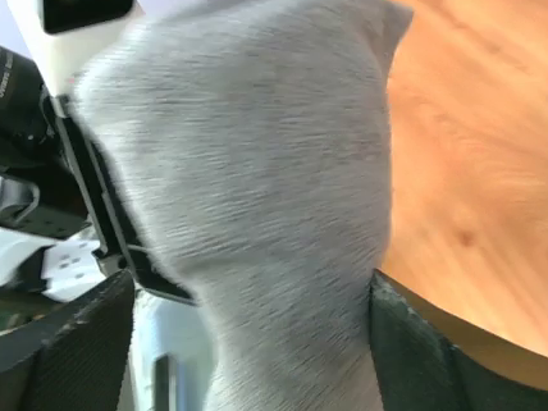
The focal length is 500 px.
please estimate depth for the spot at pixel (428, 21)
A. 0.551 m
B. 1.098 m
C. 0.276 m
A

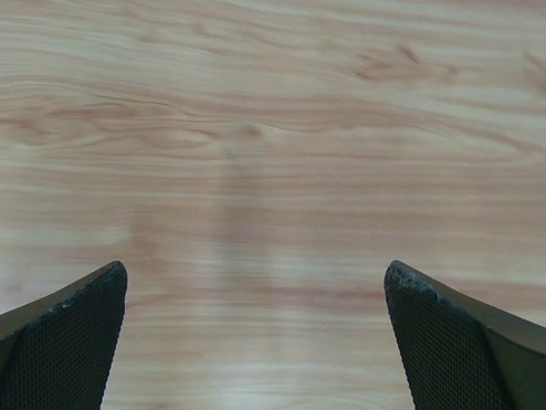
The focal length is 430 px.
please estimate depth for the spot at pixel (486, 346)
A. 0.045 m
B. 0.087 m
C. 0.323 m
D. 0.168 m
B

